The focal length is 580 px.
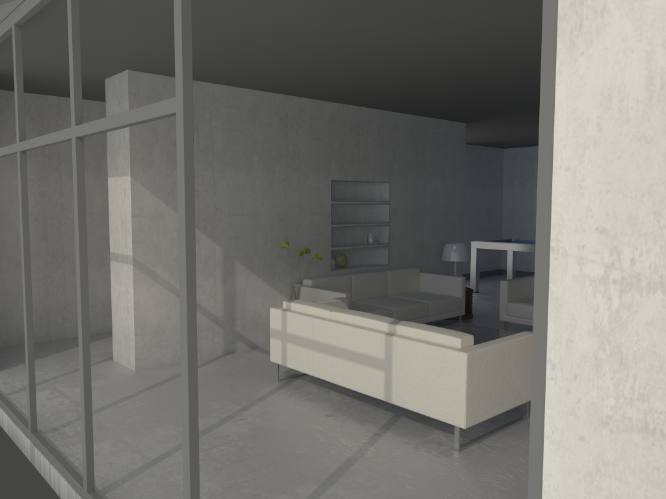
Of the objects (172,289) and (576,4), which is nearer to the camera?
(576,4)

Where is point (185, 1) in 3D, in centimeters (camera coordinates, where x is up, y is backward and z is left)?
(78, -182, 46)

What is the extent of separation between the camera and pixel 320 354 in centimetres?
416

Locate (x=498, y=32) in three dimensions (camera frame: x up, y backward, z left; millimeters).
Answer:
(1367, -3625, -1040)

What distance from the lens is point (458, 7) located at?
125 inches

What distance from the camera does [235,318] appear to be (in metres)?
5.51

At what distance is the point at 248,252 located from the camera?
18.3 ft

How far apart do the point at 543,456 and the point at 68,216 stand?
5.96 m

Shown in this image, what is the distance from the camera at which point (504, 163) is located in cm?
1137

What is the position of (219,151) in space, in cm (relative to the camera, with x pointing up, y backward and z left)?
(90, -529, 104)

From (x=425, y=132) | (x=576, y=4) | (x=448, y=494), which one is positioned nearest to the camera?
(x=576, y=4)

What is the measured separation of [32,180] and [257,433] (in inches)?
150

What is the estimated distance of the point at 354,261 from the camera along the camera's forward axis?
22.4ft

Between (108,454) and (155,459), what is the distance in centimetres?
28

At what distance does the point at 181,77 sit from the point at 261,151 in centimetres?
379

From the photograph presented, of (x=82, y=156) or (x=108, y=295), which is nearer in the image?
(x=82, y=156)

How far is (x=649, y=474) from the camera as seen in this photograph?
2.74 ft

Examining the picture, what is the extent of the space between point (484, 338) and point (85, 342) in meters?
3.67

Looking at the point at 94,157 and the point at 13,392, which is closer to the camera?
the point at 13,392

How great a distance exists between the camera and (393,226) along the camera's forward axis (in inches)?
273

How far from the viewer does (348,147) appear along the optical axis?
6.36 m

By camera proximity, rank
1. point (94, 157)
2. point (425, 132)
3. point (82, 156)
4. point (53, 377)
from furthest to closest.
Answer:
point (425, 132), point (94, 157), point (53, 377), point (82, 156)

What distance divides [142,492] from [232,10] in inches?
102
